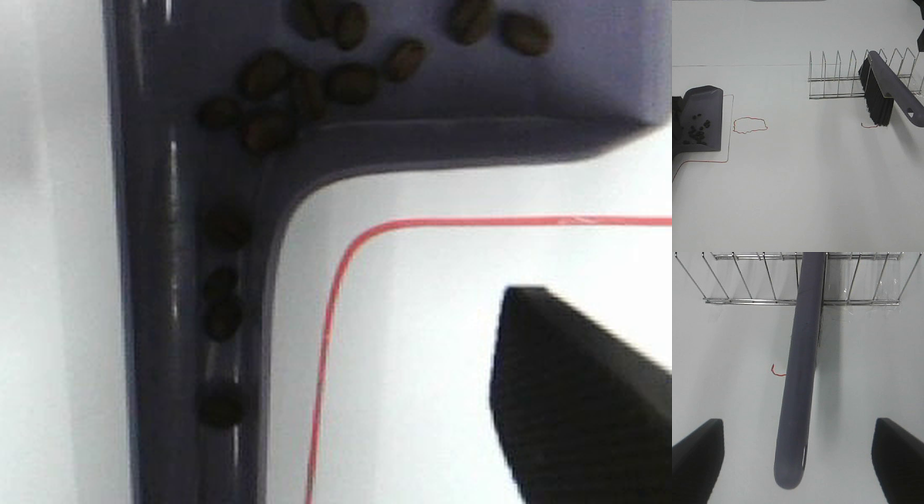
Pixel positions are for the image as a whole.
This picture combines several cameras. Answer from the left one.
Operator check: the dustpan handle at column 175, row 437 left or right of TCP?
left

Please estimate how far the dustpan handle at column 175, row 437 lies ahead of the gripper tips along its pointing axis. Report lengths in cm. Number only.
5.1

